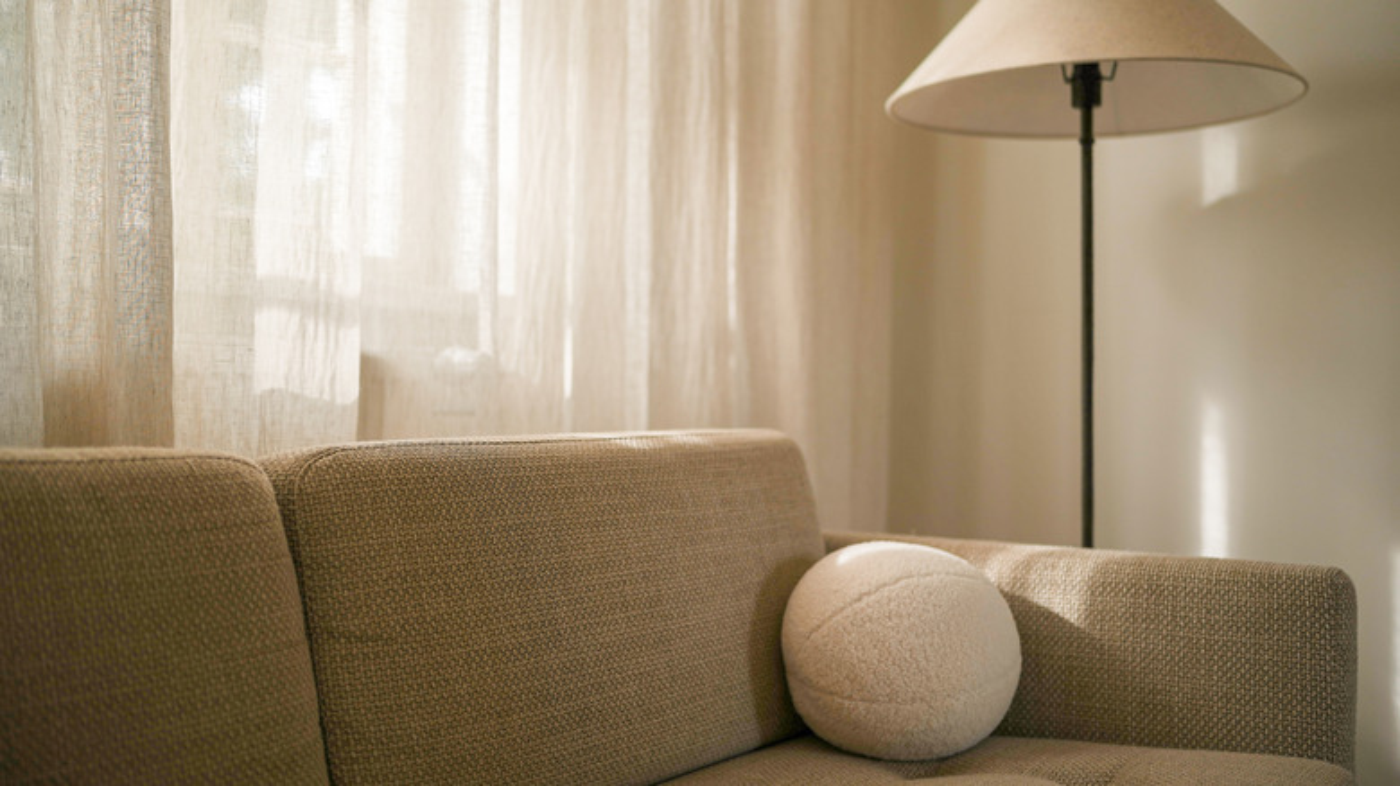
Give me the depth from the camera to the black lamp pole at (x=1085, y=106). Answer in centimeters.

249.4 cm

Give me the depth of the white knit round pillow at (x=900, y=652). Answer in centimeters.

192.5 cm

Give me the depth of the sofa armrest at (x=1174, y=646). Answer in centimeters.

202.7 cm

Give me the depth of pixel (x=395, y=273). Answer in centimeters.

222.7 cm

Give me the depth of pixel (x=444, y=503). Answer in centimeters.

181.0 cm

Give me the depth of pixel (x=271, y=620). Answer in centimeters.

165.0 cm

